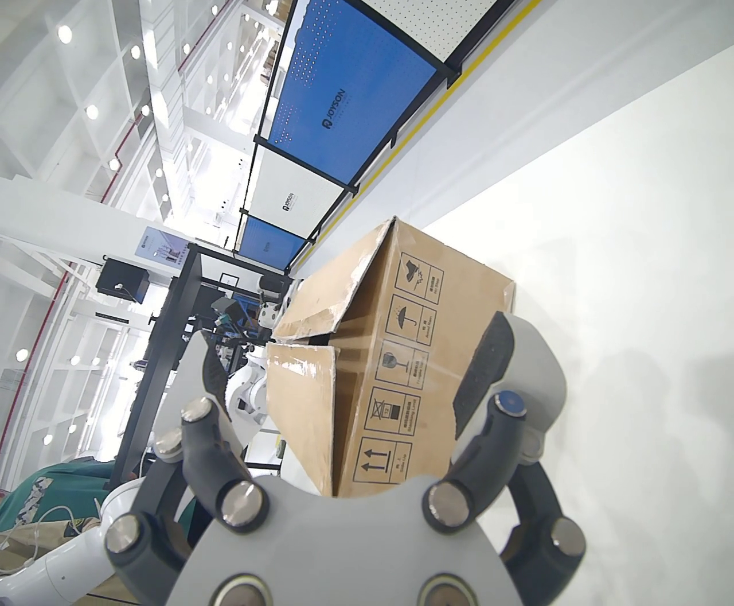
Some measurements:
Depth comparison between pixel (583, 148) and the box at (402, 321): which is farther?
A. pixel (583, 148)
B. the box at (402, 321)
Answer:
A. pixel (583, 148)
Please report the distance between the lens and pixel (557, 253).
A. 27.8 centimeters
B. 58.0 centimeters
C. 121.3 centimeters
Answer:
A. 27.8 centimeters
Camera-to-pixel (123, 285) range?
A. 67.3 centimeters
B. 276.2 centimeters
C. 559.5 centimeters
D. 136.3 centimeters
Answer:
B. 276.2 centimeters
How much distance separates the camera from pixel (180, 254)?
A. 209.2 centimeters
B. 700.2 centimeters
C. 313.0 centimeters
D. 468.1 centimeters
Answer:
C. 313.0 centimeters
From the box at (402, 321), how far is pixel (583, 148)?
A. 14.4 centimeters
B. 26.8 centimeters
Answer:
B. 26.8 centimeters
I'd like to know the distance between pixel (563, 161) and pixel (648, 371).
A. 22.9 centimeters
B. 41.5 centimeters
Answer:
A. 22.9 centimeters
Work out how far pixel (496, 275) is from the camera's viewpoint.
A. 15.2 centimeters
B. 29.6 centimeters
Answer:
B. 29.6 centimeters
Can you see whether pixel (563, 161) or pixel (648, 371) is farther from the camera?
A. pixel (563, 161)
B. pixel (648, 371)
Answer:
A. pixel (563, 161)
